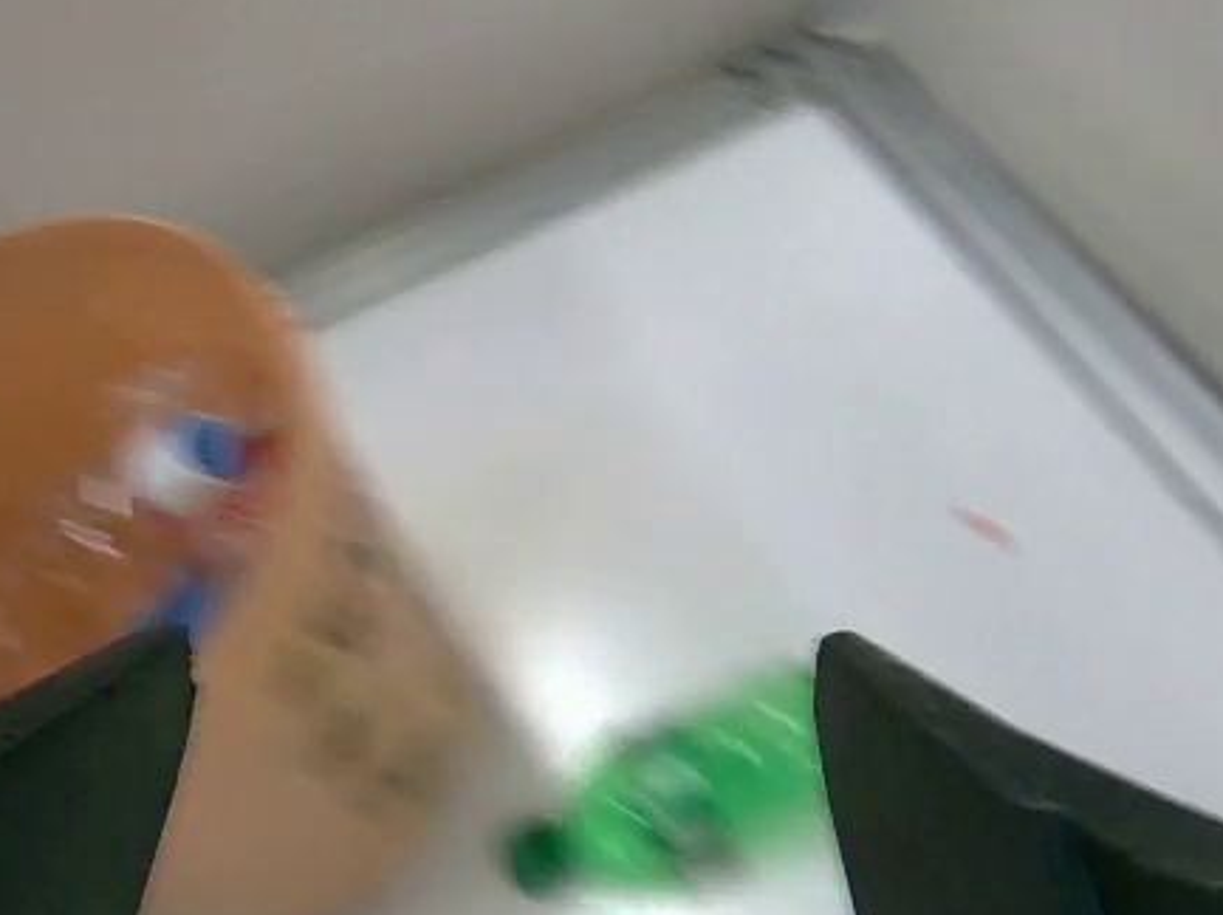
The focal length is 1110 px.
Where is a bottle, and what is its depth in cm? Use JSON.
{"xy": [690, 794], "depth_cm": 45.7}
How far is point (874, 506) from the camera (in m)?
0.55
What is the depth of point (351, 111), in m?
0.66
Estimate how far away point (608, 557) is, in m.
0.57
